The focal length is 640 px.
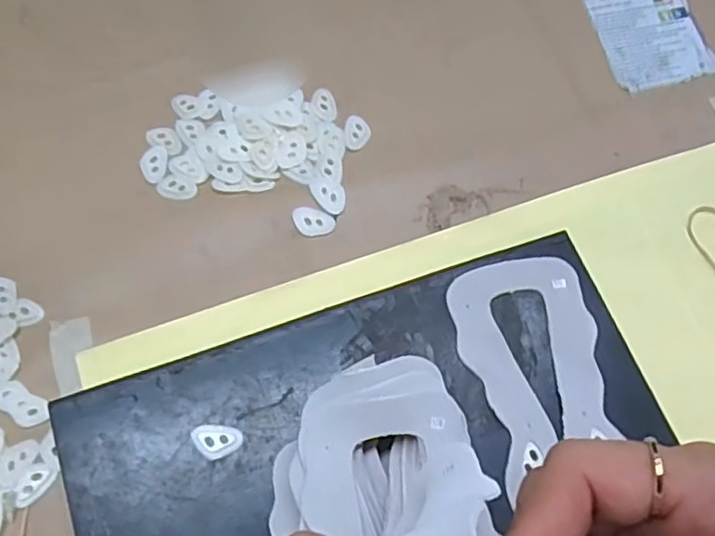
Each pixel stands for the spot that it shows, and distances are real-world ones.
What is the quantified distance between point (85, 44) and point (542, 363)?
0.368 metres

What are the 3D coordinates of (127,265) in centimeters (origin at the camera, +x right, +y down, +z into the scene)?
(-13.9, -0.1, 38.4)

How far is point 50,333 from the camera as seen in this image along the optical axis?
367 millimetres

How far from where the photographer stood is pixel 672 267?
1.264 feet

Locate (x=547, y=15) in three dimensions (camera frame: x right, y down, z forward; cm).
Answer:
(13.7, -18.1, 45.6)

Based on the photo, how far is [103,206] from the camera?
398 millimetres

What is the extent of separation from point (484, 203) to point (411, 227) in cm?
4.9

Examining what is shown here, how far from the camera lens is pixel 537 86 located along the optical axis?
434 mm

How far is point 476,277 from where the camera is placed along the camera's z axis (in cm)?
35.6

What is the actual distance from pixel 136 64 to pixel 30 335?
0.194m

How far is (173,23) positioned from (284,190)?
0.156 m

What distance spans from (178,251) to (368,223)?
0.117 m

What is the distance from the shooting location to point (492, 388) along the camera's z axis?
0.334m

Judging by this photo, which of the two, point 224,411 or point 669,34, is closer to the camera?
point 224,411

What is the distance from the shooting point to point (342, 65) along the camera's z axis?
0.439 m

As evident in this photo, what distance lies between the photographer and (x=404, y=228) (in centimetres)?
39.3

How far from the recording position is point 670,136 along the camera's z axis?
1.351 feet

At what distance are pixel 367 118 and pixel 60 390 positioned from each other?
0.821 ft

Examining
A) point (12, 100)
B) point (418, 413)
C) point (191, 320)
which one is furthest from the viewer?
point (12, 100)

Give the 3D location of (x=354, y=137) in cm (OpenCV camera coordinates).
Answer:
(-0.2, -8.5, 41.3)

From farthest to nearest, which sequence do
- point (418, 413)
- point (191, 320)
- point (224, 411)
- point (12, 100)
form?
point (12, 100) → point (191, 320) → point (224, 411) → point (418, 413)

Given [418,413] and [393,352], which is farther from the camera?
[393,352]

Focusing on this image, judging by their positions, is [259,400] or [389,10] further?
[389,10]
